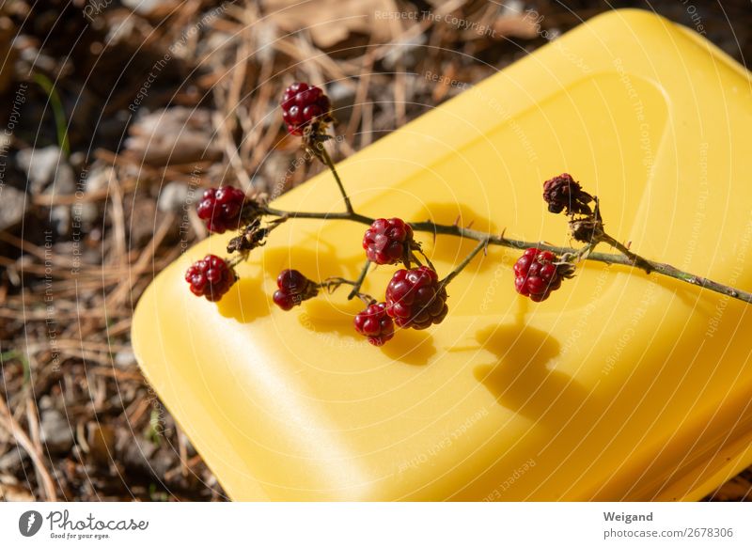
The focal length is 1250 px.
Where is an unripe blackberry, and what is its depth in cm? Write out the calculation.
Position in the image: (416, 298)
Edges: (397, 271), (433, 322)
Size in pixels = √((433 − 397)² + (322 − 271)²) = 62 px
Actual size ≈ 1.5 cm
Distance = focal length × actual size / size in pixels = 1250 × 1.5 / 62 = 30.2 cm
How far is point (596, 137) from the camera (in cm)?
35.3
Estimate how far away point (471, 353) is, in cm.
32.3
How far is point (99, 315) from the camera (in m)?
0.43
